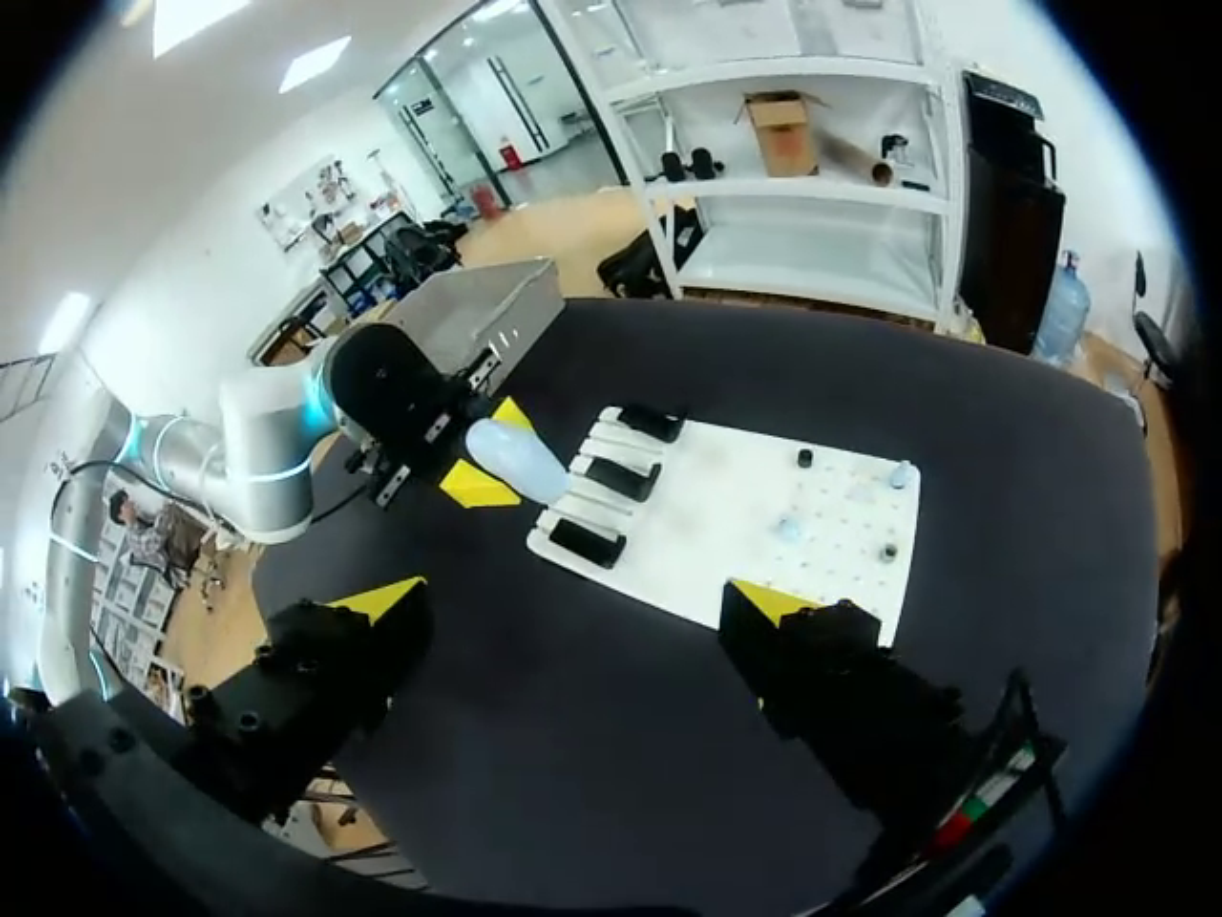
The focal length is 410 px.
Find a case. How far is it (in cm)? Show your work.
Position in the image: (512, 455)
Edges: (472, 426), (567, 489)
Span in the image = sqrt((567 - 472)**2 + (489 - 426)**2) = 114 px
Real span ~ 5.7 cm
Depth = focal length * real span / span in the image = 410 * 5.7 / 114 = 20.5 cm
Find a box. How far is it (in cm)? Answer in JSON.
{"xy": [447, 306], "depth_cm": 71.9}
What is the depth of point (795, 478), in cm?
27.9
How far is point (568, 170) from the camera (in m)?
3.35
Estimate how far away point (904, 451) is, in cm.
25.2
